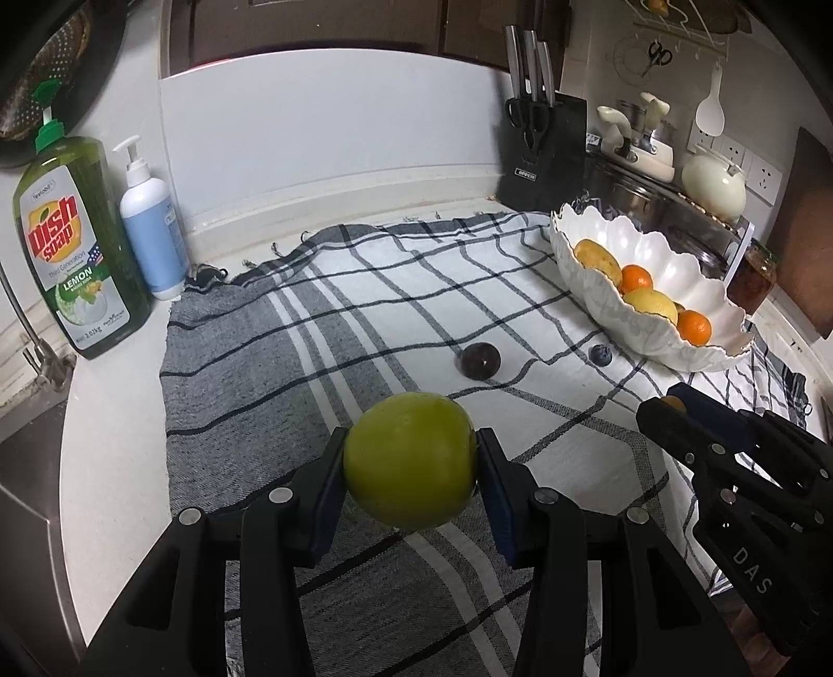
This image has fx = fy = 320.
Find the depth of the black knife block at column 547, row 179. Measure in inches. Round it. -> 17 inches, roughly.
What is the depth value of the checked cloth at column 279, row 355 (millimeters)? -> Roughly 235 millimeters.
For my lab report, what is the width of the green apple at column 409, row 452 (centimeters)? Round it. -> Something like 4 centimeters.
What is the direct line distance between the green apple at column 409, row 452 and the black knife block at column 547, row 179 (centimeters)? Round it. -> That's roughly 51 centimeters.
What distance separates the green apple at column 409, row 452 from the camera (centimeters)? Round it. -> I'd estimate 9 centimeters.
